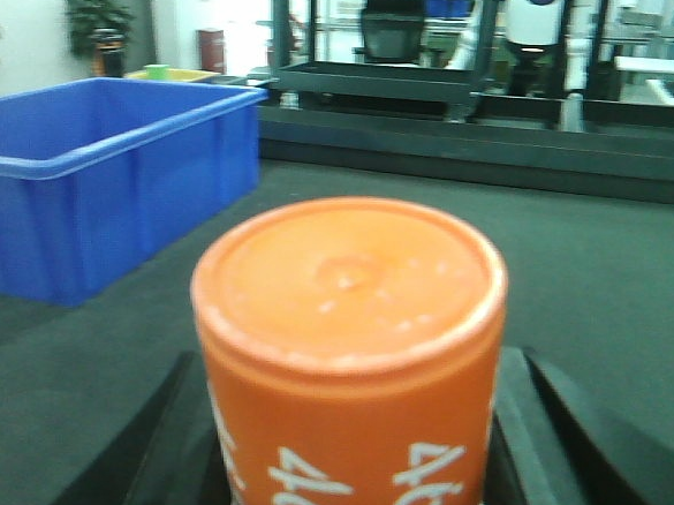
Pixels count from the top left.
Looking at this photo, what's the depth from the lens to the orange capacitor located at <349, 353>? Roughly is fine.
3 in
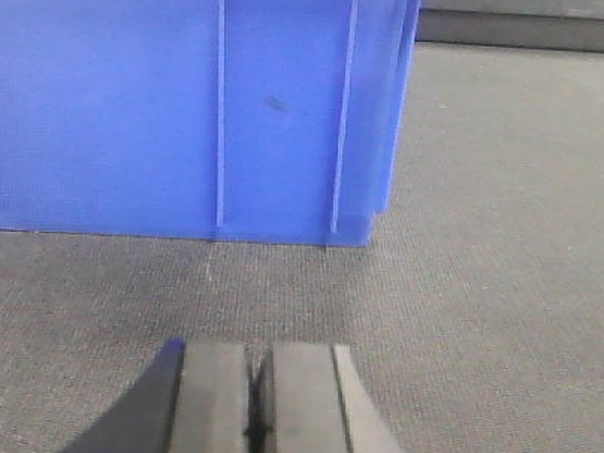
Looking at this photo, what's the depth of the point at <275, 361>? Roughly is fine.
4 in
